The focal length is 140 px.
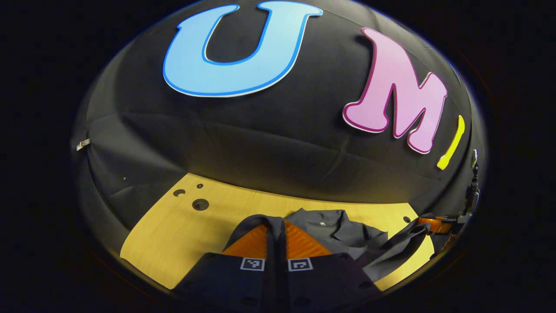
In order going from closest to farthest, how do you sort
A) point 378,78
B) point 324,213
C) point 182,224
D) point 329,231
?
point 378,78, point 182,224, point 329,231, point 324,213

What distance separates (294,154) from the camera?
0.310 metres

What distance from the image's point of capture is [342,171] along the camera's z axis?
332mm

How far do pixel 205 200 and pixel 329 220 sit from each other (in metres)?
0.396

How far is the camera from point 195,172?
424mm

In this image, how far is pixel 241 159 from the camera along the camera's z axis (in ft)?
1.115

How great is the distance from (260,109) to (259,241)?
0.768 feet

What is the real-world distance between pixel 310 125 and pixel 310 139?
0.115 ft

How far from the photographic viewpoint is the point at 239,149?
316mm

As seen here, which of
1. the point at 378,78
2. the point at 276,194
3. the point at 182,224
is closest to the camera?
the point at 378,78

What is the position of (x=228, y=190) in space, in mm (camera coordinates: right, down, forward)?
(-164, 115, 438)

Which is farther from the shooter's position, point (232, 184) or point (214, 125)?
point (232, 184)

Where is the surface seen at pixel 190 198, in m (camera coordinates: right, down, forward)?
(-0.277, 0.138, 0.365)

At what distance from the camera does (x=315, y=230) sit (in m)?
0.341

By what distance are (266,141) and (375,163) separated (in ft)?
0.930

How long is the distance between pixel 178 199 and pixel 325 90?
50.7 cm

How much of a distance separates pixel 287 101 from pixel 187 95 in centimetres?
21.5

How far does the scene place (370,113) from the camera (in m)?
0.211

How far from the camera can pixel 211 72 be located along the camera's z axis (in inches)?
7.43

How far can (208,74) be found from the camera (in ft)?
0.622

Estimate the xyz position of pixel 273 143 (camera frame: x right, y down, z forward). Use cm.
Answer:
(-0.9, -4.1, 29.3)

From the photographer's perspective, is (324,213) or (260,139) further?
(324,213)

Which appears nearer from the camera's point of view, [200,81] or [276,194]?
[200,81]
